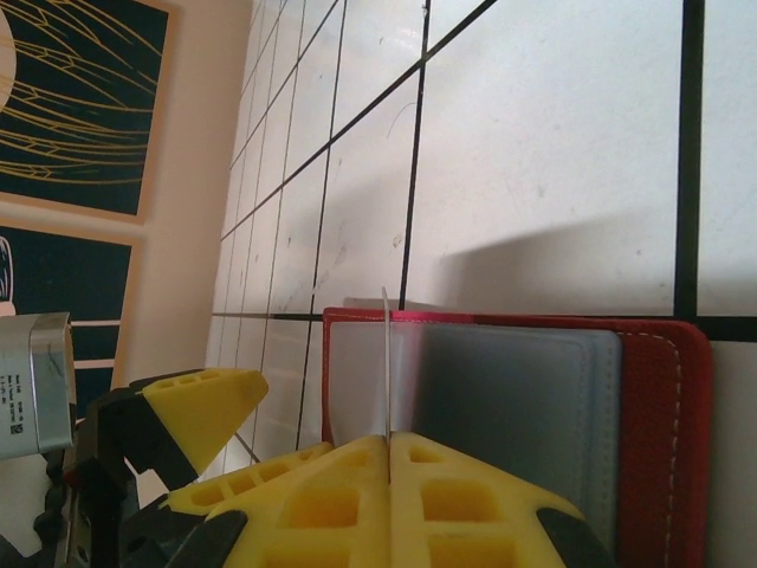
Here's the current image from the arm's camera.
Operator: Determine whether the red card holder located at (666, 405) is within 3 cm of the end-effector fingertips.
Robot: no
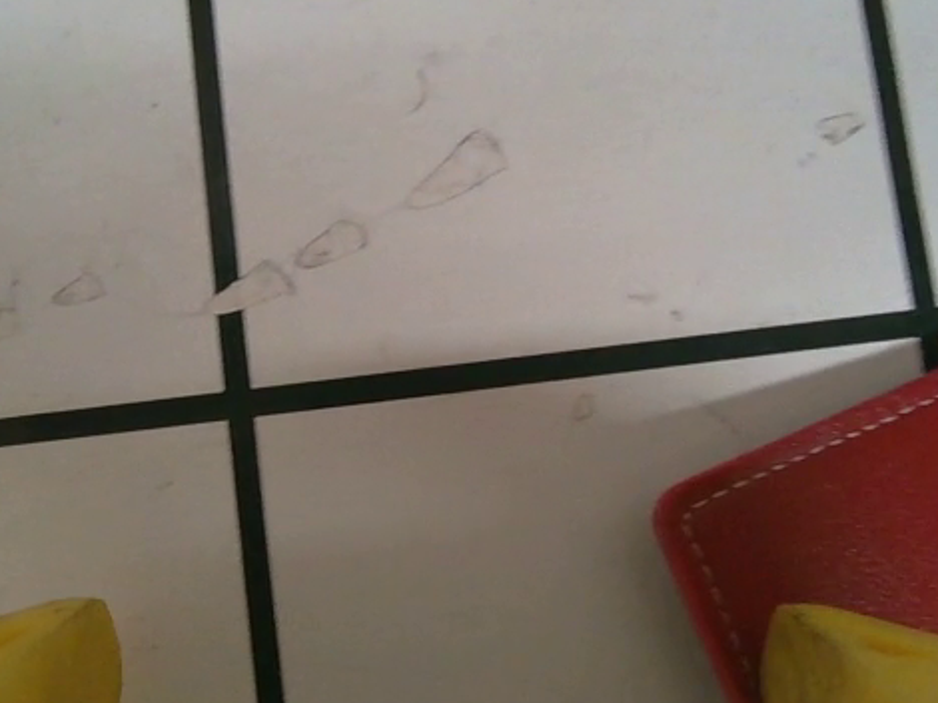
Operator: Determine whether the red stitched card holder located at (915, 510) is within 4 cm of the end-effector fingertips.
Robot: no
